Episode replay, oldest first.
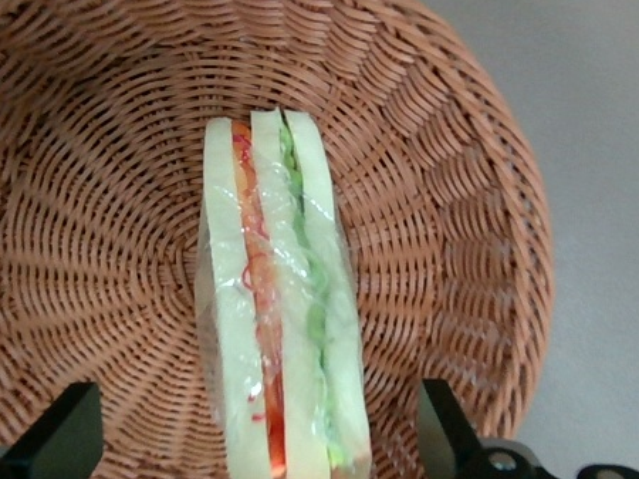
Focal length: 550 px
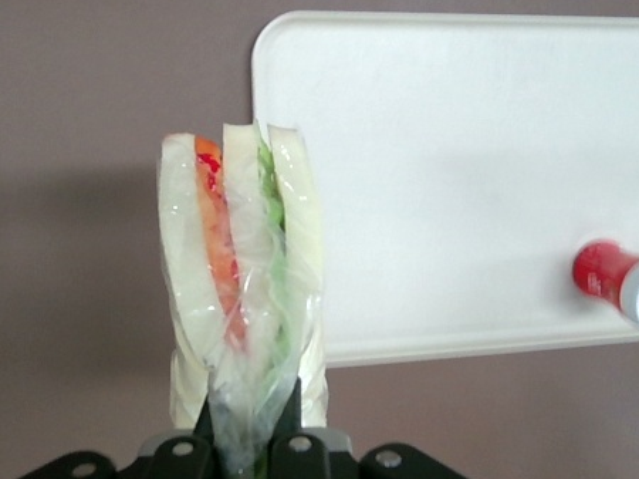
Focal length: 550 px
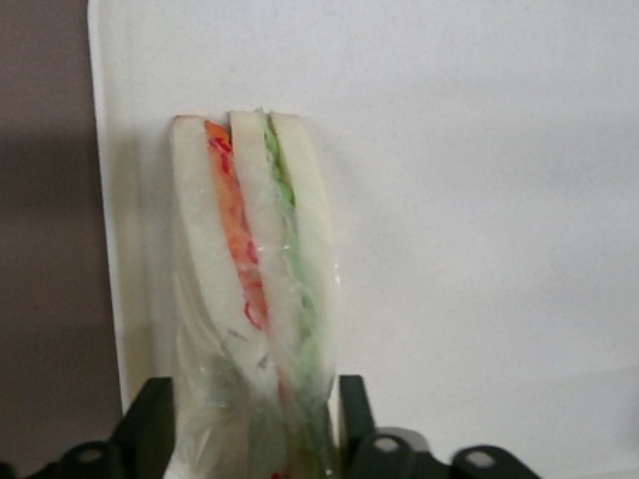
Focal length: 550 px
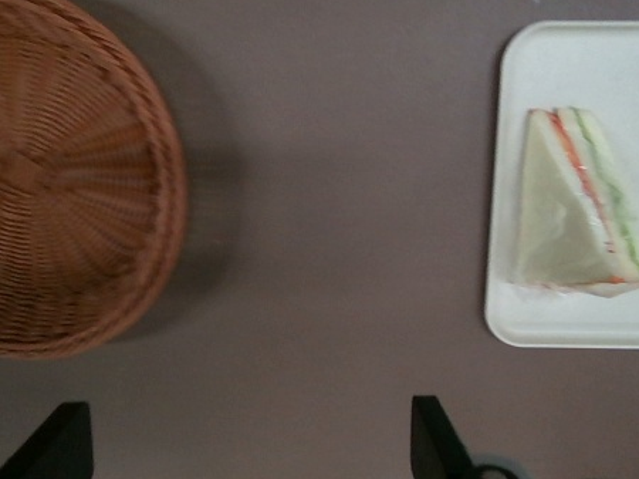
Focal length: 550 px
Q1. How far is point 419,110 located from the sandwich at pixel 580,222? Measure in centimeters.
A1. 16.0 cm.

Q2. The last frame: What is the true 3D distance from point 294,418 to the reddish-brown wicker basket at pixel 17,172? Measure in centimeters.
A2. 32.5 cm.

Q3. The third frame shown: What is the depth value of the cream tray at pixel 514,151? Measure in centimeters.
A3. 23.4 cm.

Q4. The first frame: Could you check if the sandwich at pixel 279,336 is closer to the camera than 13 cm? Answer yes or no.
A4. No.

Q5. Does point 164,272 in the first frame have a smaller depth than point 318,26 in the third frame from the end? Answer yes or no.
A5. Yes.

